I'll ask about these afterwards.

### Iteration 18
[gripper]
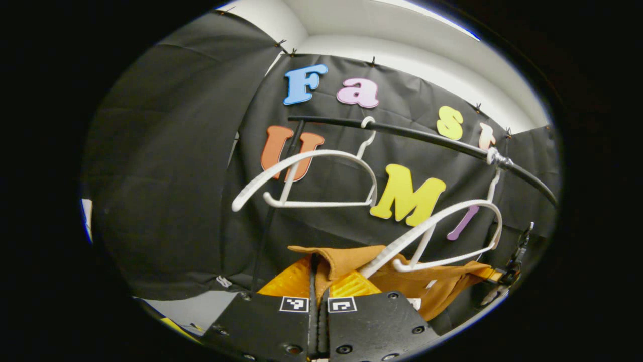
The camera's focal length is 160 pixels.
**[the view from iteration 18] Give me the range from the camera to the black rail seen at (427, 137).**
Around 7.4 in.


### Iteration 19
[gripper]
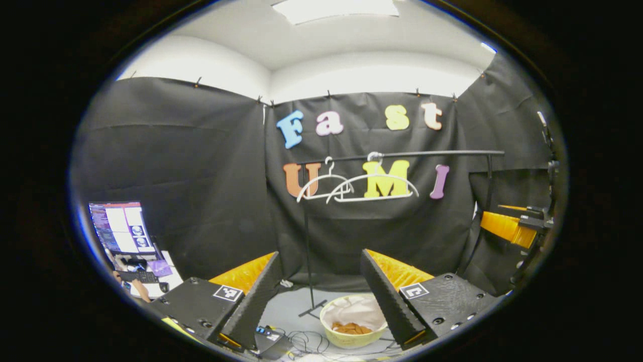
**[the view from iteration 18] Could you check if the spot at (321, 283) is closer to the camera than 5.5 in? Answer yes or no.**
Yes.

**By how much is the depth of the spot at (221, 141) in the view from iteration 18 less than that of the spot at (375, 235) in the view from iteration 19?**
16.7 in.

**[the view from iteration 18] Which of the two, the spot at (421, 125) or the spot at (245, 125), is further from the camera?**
The spot at (245, 125).

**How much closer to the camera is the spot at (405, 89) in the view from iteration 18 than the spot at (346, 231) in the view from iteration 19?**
20.3 in.

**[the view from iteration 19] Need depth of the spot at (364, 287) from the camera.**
Around 42.5 in.

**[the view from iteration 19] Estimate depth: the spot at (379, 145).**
Around 41.7 in.

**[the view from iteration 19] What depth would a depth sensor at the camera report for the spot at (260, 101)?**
Around 46.2 in.

